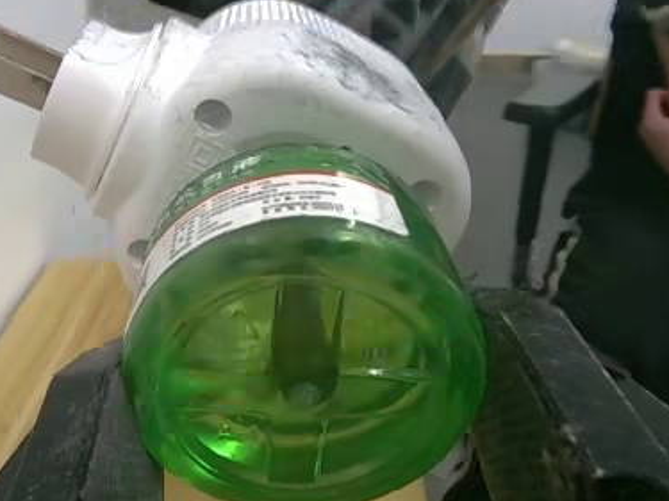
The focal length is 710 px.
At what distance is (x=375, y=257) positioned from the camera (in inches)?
3.09

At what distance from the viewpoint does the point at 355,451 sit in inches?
3.55

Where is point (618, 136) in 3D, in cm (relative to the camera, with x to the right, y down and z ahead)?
(38.1, -15.3, 100.2)

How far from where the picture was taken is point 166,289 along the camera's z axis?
0.258 ft

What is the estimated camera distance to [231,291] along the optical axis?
79mm

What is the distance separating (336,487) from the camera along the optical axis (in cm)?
9.1

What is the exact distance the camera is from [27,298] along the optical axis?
0.48 metres

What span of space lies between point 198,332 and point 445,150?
0.05 metres

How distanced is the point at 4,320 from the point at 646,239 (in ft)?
2.76

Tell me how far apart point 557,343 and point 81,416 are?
53mm

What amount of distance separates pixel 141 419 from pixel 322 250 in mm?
30

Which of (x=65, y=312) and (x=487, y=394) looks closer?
(x=487, y=394)

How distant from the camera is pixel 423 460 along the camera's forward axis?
90 mm

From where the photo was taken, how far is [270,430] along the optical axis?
8.8cm

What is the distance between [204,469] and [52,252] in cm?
50.0

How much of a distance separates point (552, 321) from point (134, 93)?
70 mm

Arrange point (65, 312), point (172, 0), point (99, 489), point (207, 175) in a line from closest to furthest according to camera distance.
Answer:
point (99, 489) < point (207, 175) < point (172, 0) < point (65, 312)

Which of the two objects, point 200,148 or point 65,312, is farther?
point 65,312

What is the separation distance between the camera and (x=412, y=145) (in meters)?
0.11

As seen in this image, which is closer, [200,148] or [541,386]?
[541,386]

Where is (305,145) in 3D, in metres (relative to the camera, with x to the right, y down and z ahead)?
(-0.004, -0.015, 0.101)

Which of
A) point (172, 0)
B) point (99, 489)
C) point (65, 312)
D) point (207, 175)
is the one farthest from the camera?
point (65, 312)

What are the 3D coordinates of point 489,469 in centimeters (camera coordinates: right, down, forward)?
(1.9, 2.8, 8.9)
